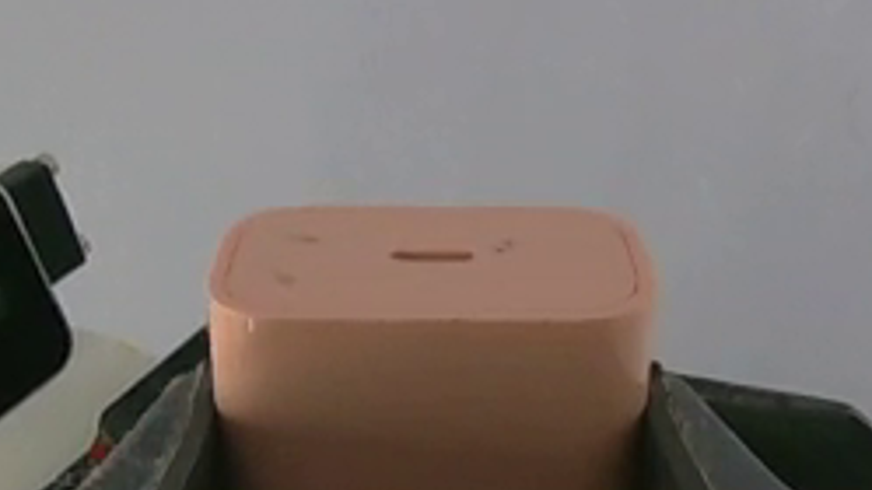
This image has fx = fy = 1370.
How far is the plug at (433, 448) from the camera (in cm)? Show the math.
Physical span ≈ 3.6 cm
Endpoints: (229, 448), (632, 448)
Span in the image = 632 - 229 = 403 px
Distance from the camera = focal length × physical span / span in the image = 1370 × 3.6 / 403 = 12.2 cm
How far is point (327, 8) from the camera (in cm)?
65.7
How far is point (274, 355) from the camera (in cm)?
12.1
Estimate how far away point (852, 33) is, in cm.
65.1
